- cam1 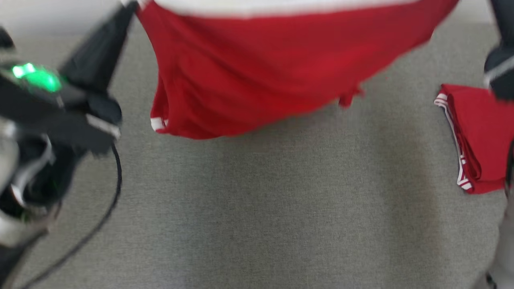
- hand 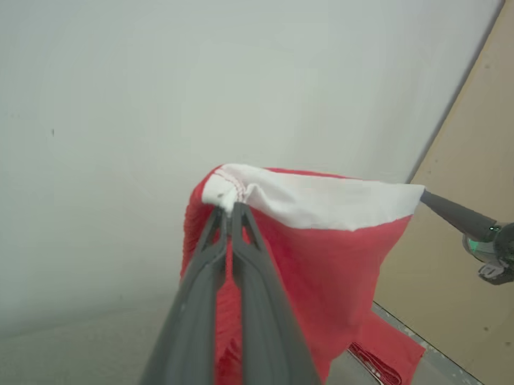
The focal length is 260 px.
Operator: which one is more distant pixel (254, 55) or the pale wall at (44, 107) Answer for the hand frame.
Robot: Pixel (254, 55) is further away.
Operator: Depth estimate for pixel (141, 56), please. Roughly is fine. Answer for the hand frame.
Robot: Roughly 0.37 m from the viewpoint.
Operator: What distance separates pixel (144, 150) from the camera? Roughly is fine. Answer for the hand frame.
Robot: The depth is 0.43 m.
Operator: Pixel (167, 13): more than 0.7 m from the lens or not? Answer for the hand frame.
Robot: no
